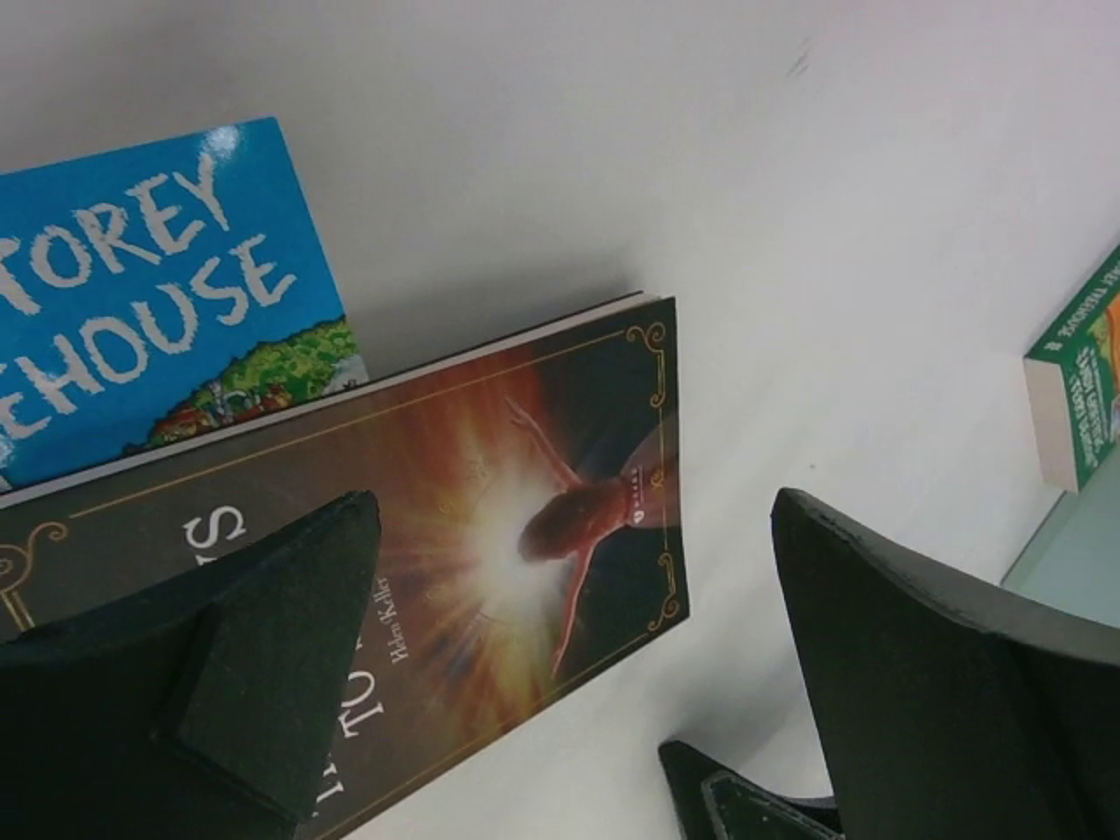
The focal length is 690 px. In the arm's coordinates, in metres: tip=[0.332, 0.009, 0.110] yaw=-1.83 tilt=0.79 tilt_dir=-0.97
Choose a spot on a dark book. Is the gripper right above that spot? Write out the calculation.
Dark book: at (515, 459)
Spot straight below the gripper: (449, 428)
Offset right in the image ≈ 0.022 m
Offset up in the image ≈ -0.015 m
Image right, in the arm's axes = (cos(yaw), sin(yaw)) = (cos(-1.83), sin(-1.83)) = (-0.256, -0.967)
Image up, in the arm's axes = (-sin(yaw), cos(yaw)) = (0.967, -0.256)
Move = offset right * image right + offset up * image up = 0.022 * (-0.256, -0.967) + (-0.015) * (0.967, -0.256) = (-0.020, -0.017) m
New position = tip + move = (0.332, 0.009) + (-0.020, -0.017) = (0.312, -0.008) m
Length of the move = sqrt((-0.020)^2 + (-0.017)^2) = 0.026 m
Lined up (within 0.02 m)? 0.026 >= 0.02, so no
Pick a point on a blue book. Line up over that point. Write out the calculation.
Blue book: at (172, 307)
Spot straight below the gripper: (449, 428)
Offset right in the image ≈ -0.067 m
Offset up in the image ≈ 0.041 m
Image right, in the arm's axes = (cos(yaw), sin(yaw)) = (cos(-1.83), sin(-1.83)) = (-0.256, -0.967)
Image up, in the arm's axes = (-sin(yaw), cos(yaw)) = (0.967, -0.256)
Move = offset right * image right + offset up * image up = -0.067 * (-0.256, -0.967) + 0.041 * (0.967, -0.256) = (0.057, 0.054) m
New position = tip + move = (0.332, 0.009) + (0.057, 0.054) = (0.389, 0.063) m
Length of the move = sqrt(0.057^2 + 0.054^2) = 0.079 m
Lined up to begin with (within 0.02 m)? 0.079 >= 0.02, so no
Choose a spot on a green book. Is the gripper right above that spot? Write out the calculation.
Green book: at (1071, 363)
Spot straight below the gripper: (449, 428)
Offset right in the image ≈ 0.411 m
Offset up in the image ≈ -0.031 m (as if seen from straight overhead; perspective puts the point's pixel above the landing spot)
Image right, in the arm's axes = (cos(yaw), sin(yaw)) = (cos(-1.83), sin(-1.83)) = (-0.256, -0.967)
Image up, in the arm's axes = (-sin(yaw), cos(yaw)) = (0.967, -0.256)
Move = offset right * image right + offset up * image up = 0.411 * (-0.256, -0.967) + (-0.031) * (0.967, -0.256) = (-0.135, -0.390) m
New position = tip + move = (0.332, 0.009) + (-0.135, -0.390) = (0.197, -0.381) m
Length of the move = sqrt((-0.135)^2 + (-0.390)^2) = 0.413 m
Lined up (within 0.02 m)? 0.413 >= 0.02, so no
